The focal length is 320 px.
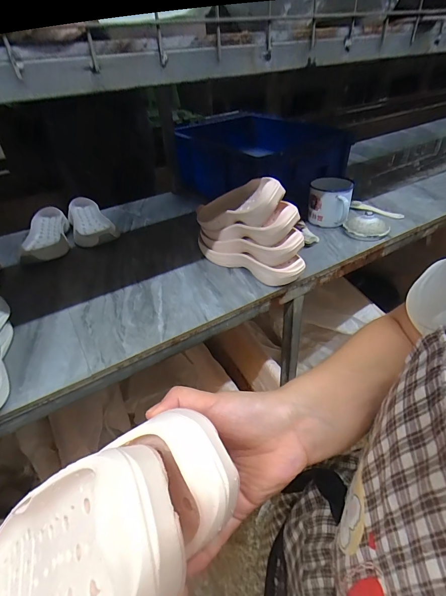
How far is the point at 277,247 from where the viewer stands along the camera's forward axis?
0.585 m

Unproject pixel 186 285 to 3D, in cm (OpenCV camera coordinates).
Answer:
(-7.5, -2.6, 65.8)

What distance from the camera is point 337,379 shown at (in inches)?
10.25

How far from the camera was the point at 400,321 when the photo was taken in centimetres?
33.5

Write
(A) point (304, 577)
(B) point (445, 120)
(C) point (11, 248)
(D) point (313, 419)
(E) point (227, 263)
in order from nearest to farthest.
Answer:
(D) point (313, 419)
(A) point (304, 577)
(E) point (227, 263)
(C) point (11, 248)
(B) point (445, 120)

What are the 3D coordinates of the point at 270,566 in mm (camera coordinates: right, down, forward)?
(57, 319, 386)

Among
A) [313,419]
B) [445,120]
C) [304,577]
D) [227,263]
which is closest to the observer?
[313,419]

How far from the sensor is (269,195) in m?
0.530

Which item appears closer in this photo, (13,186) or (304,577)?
(304,577)

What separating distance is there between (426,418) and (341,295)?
1057mm

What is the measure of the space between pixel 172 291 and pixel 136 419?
663 mm

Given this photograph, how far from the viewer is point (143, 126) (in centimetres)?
133.1

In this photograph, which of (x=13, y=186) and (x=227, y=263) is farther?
(x=13, y=186)

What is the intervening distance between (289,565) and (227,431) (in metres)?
0.241

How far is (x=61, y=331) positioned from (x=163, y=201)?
61.2 centimetres

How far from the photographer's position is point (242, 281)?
0.654m

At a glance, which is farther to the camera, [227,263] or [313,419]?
[227,263]

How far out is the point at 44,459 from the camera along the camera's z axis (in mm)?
790

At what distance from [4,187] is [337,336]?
74.28 inches

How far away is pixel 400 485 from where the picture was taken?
0.173 metres

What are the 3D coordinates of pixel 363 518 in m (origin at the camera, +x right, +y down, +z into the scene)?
(0.087, 0.137, 0.202)

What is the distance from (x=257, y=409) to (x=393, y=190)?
980 mm

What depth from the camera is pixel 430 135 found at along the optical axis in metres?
1.719
